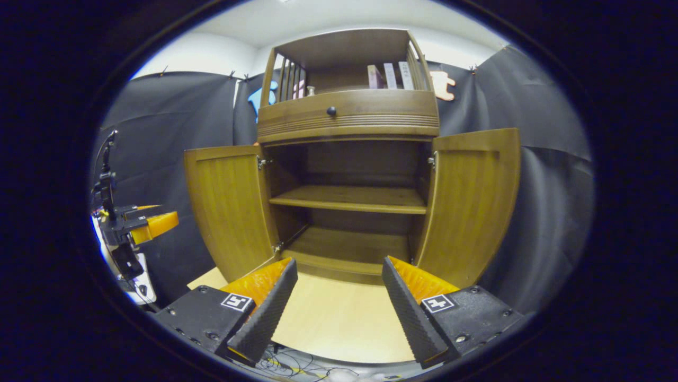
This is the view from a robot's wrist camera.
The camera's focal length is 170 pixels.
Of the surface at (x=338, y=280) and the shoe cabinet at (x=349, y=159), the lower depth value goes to the surface at (x=338, y=280).
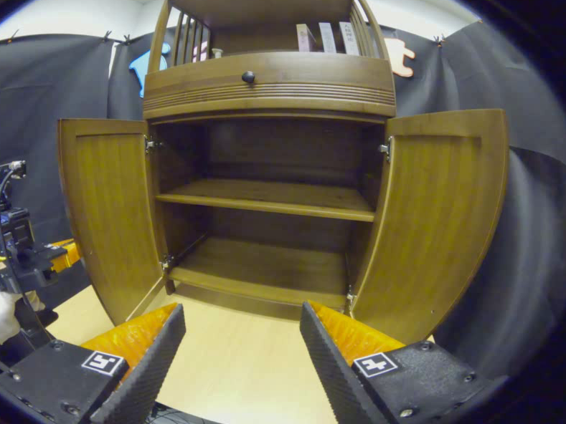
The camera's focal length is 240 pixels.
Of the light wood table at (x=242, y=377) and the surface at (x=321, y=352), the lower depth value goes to the surface at (x=321, y=352).
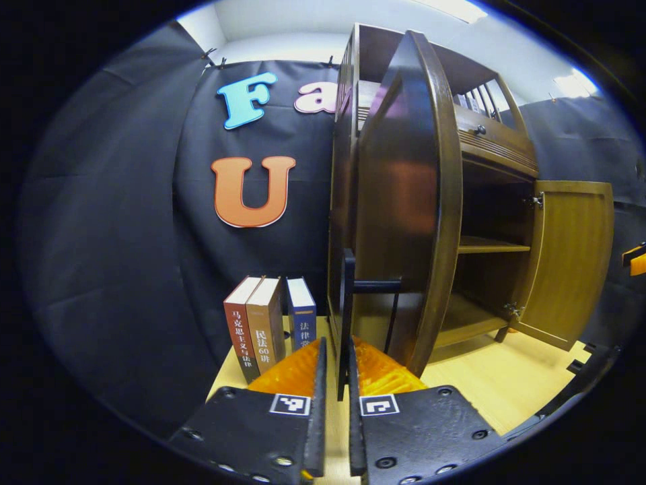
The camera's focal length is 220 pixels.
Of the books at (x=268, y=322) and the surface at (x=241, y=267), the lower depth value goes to the books at (x=268, y=322).
